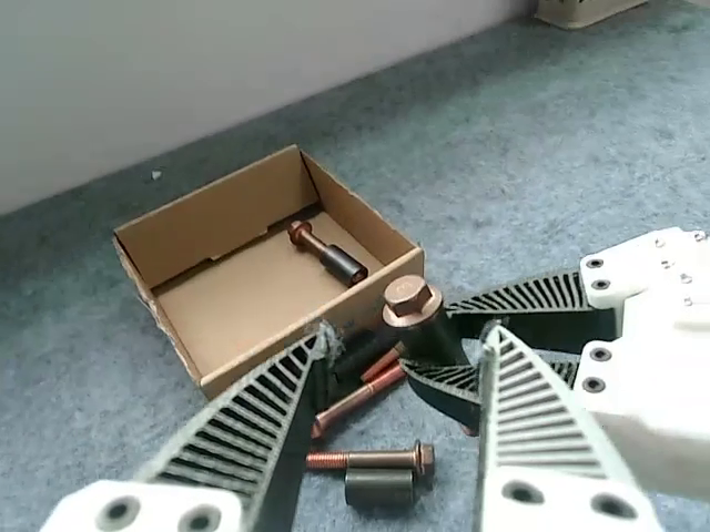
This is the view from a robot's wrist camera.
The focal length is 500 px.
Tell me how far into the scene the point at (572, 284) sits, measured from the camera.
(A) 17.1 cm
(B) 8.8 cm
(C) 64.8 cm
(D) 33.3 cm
A

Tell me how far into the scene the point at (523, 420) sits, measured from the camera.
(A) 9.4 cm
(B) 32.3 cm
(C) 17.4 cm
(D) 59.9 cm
A

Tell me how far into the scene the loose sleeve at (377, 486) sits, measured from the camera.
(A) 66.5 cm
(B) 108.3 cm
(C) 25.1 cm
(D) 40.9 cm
C

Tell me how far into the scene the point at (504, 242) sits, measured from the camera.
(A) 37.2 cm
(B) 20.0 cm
A

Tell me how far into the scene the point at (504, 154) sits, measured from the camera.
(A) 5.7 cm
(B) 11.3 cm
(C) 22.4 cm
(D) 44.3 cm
D

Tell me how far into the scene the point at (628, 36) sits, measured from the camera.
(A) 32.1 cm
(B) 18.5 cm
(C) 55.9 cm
C

